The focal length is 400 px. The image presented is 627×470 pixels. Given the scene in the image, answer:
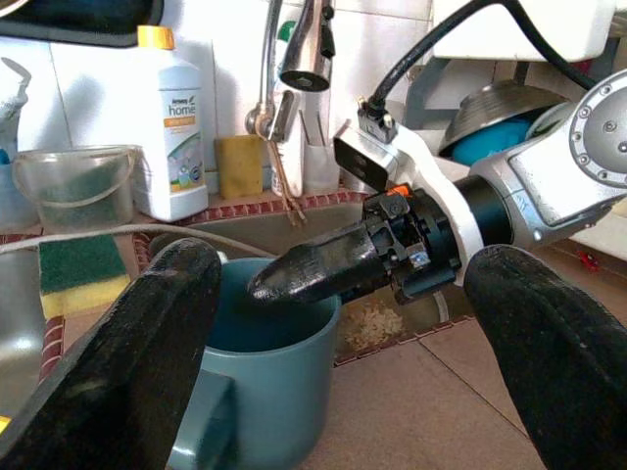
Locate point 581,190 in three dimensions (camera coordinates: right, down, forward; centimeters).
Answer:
(13.1, -2.0, 19.6)

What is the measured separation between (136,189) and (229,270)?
0.339m

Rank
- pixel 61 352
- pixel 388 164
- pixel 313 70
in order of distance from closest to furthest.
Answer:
1. pixel 388 164
2. pixel 61 352
3. pixel 313 70

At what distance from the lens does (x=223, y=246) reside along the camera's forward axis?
528mm

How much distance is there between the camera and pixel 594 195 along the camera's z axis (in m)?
0.193

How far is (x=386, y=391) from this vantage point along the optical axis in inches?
10.18

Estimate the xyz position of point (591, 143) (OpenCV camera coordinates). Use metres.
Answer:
(0.133, -0.042, 0.191)

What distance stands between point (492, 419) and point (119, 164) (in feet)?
1.419

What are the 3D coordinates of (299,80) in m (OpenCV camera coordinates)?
(-0.017, -0.146, 0.387)

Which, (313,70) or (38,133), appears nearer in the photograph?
(313,70)

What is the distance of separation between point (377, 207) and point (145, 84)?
14.00 inches

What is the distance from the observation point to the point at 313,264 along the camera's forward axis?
0.191m

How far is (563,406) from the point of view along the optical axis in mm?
66

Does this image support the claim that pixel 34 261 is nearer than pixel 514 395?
No

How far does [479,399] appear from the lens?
0.257 m

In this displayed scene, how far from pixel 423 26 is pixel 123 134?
519mm

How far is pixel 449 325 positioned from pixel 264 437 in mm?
199

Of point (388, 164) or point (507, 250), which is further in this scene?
point (388, 164)

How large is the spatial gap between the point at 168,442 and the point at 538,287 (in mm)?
77

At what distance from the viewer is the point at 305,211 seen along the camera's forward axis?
60.0 centimetres

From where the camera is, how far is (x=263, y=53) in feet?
1.774

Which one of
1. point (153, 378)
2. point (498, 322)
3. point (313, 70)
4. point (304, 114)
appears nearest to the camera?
point (153, 378)

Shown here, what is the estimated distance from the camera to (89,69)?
47.8cm
